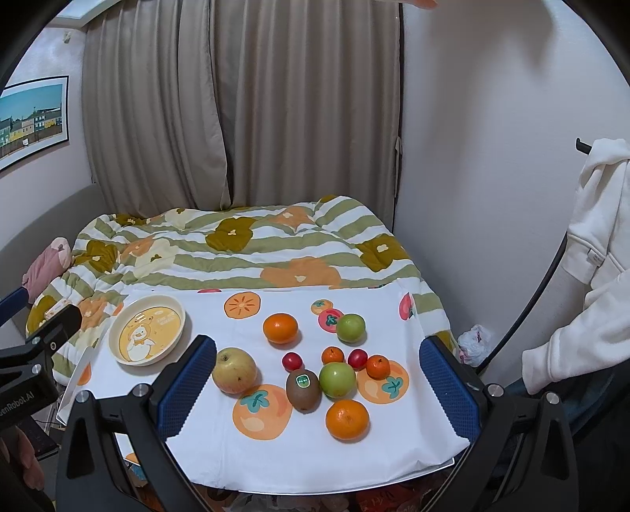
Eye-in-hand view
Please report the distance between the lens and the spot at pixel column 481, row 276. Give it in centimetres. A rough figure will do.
about 75cm

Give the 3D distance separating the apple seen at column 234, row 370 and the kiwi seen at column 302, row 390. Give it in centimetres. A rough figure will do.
about 10cm

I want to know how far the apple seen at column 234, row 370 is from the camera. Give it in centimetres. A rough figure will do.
about 31cm

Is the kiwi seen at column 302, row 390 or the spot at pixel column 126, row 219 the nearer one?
the kiwi seen at column 302, row 390

